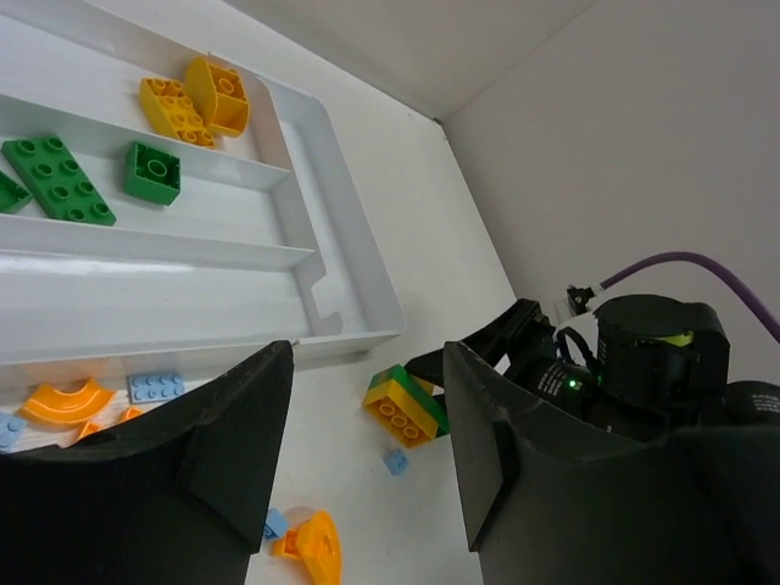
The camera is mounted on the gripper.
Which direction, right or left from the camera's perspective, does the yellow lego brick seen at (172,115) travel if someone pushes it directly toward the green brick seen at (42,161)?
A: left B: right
A
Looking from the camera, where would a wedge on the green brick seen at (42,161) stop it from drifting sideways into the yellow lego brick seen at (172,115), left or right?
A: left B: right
B
